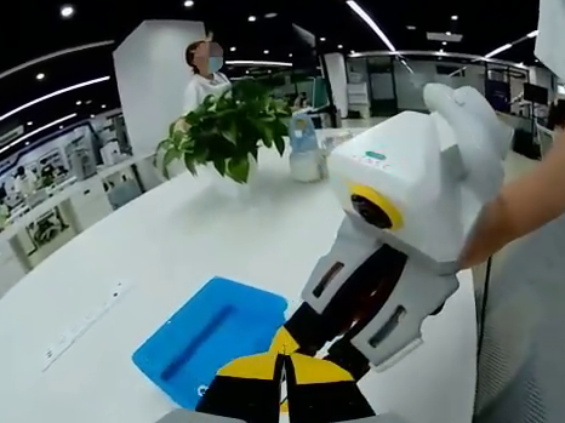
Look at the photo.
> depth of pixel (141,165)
Pixel (141,165) sits about 3.18 m away.
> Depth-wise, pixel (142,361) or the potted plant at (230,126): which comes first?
Pixel (142,361) is closer.
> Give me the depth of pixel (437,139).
Depth: 0.09 m.
